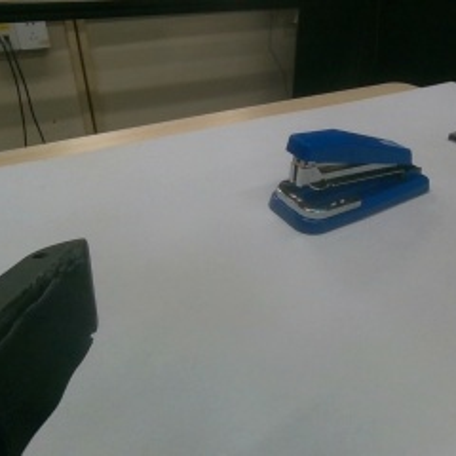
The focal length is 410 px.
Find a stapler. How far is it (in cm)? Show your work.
Location: (356, 175)
Edges: (272, 196), (406, 148)
Size in pixels = √((406 - 272)² + (196 - 148)²) = 142 px
True size ≈ 11.4 cm
Depth = focal length · true size / size in pixels = 410 · 11.4 / 142 = 32.9 cm
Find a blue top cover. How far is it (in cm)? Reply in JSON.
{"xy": [325, 147], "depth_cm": 28.0}
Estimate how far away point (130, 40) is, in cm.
142.2
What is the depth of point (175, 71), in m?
1.559
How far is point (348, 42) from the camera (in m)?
1.291
